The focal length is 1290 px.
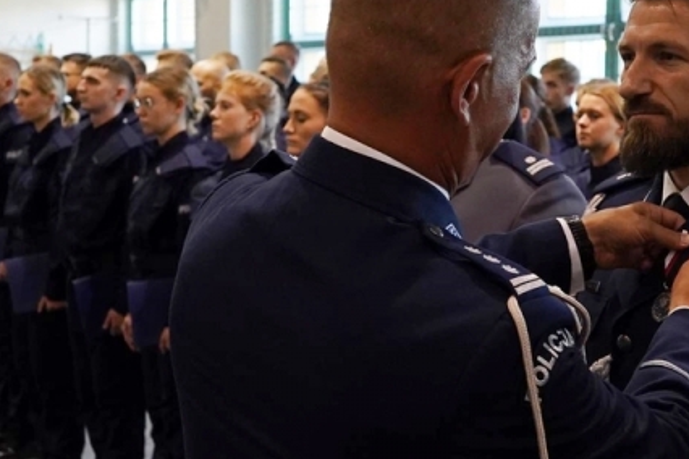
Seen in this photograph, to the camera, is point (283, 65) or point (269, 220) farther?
point (283, 65)

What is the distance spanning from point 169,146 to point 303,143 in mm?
888

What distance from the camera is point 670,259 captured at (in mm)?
1789

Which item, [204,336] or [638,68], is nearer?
[204,336]

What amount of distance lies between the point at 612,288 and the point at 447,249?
27.8 inches

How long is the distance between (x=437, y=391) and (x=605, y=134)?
388cm

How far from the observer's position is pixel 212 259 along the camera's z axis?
1.39 metres

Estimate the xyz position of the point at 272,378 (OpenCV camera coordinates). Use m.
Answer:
(-0.07, 0.15, 1.31)

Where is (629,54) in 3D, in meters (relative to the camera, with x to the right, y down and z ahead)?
(0.43, -0.26, 1.92)

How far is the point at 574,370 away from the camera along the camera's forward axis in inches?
49.7

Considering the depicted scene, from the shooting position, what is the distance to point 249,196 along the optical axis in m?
1.44

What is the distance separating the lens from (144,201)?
14.7 feet

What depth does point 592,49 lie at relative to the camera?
911 cm

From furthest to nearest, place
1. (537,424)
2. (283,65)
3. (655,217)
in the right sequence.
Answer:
(283,65) → (655,217) → (537,424)

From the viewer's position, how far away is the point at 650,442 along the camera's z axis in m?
1.30

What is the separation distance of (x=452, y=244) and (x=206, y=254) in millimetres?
279

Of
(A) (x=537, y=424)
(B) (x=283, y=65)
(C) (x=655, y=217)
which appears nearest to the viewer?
(A) (x=537, y=424)

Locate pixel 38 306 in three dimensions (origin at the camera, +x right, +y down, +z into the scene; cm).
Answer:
(-123, 31, 526)

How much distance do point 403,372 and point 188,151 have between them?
3368mm

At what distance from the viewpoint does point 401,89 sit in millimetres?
1321

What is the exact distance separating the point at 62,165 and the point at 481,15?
168 inches

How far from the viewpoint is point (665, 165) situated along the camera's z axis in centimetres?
188

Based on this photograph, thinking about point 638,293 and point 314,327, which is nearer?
point 314,327
